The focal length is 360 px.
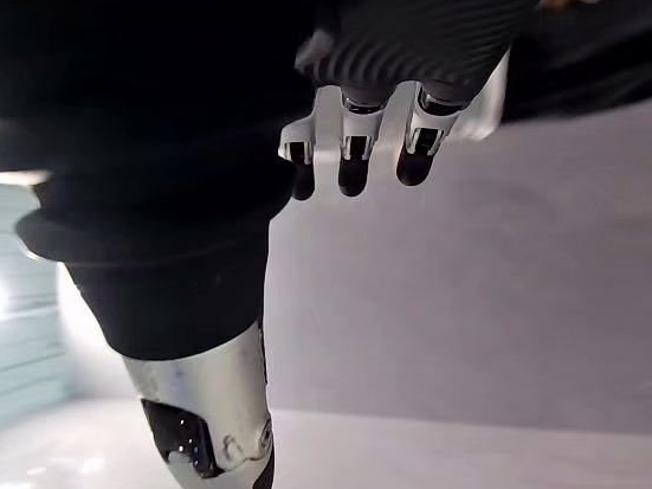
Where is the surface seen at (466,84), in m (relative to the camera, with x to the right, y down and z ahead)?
(0.036, -0.041, 0.098)

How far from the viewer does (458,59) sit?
0.088 metres

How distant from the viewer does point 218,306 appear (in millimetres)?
61

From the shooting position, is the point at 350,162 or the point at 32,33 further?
the point at 350,162

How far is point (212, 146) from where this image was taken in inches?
1.94

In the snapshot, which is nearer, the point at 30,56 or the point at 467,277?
the point at 30,56

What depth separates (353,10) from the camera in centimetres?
7.1

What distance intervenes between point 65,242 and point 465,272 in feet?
3.391

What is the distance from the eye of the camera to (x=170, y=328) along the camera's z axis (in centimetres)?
6.0

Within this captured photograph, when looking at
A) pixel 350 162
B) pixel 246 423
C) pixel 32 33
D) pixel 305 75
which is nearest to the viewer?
pixel 32 33

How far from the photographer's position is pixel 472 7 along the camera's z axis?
74 mm

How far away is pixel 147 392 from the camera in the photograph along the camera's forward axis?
0.220 ft

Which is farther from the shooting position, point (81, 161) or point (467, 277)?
point (467, 277)

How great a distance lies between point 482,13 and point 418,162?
0.090 metres

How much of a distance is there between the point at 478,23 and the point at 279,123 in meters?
0.051

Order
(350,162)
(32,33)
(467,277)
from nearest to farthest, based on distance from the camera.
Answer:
(32,33), (350,162), (467,277)

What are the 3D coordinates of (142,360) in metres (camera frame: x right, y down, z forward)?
(-0.035, 0.022, 0.065)

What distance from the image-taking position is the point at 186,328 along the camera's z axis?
6.0cm

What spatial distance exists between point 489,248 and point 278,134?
1.013 metres

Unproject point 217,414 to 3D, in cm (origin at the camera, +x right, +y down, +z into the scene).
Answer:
(-3.2, 5.1, 10.2)

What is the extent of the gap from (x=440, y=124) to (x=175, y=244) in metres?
0.120

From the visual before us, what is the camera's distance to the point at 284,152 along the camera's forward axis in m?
0.239
